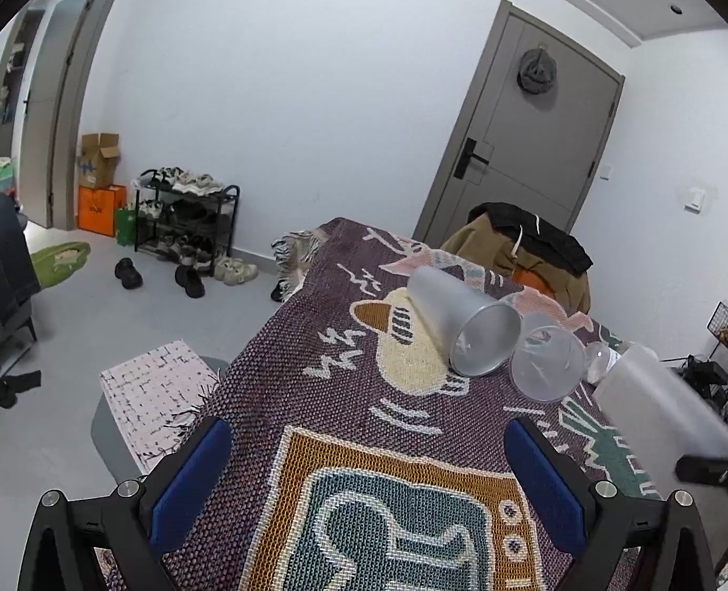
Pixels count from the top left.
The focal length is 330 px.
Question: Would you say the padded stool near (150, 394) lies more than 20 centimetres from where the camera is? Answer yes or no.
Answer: Yes.

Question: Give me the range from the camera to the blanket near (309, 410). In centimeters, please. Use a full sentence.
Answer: The blanket near (309, 410) has a depth from the camera of 21.6 centimetres.

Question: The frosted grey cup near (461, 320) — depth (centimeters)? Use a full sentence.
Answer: Judging by eye, the frosted grey cup near (461, 320) is 29.1 centimetres from the camera.

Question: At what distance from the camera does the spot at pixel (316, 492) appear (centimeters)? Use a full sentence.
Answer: The spot at pixel (316, 492) appears at a camera distance of 16.0 centimetres.

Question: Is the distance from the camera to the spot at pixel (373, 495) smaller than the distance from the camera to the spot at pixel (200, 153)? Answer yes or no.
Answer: Yes.

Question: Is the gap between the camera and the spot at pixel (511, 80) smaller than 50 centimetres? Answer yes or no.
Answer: No.

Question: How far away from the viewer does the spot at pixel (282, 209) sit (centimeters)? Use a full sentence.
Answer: In this image, the depth of the spot at pixel (282, 209) is roughly 177.2 centimetres.

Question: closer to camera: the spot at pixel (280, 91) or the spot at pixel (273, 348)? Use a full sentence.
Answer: Between the spot at pixel (280, 91) and the spot at pixel (273, 348), the one more in the foreground is the spot at pixel (273, 348).

